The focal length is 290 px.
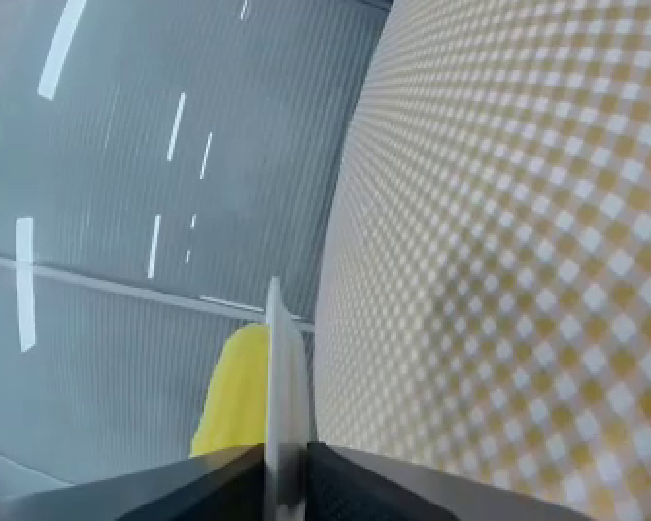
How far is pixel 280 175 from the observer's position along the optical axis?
821mm

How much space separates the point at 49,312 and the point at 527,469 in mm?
1208

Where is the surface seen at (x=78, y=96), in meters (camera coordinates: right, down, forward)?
(-0.715, -0.526, 0.661)

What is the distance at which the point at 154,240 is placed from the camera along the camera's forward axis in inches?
30.78

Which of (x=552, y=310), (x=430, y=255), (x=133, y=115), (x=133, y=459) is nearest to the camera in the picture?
(x=552, y=310)

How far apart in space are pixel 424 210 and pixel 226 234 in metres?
0.650

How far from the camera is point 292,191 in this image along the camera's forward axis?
0.834m

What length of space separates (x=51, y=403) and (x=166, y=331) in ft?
2.099

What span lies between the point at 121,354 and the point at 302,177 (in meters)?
0.818

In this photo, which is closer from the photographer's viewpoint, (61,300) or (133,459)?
(61,300)

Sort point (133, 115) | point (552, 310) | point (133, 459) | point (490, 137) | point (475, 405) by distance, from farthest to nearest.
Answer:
point (133, 459), point (133, 115), point (490, 137), point (475, 405), point (552, 310)

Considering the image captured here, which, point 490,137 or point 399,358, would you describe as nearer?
point 490,137

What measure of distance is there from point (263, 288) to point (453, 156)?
2.297 ft

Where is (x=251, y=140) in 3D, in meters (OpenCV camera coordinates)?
(-0.199, -0.339, 0.790)

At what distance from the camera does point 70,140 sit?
0.679m

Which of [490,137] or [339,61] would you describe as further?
[339,61]

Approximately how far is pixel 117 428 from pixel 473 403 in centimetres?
122.9

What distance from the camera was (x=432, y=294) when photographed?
250 millimetres

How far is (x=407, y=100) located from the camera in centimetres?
39.8

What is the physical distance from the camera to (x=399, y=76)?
45.1 centimetres

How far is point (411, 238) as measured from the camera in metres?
0.313

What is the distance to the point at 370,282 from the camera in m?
0.396

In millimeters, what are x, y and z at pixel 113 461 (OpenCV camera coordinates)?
(-865, 816, 850)
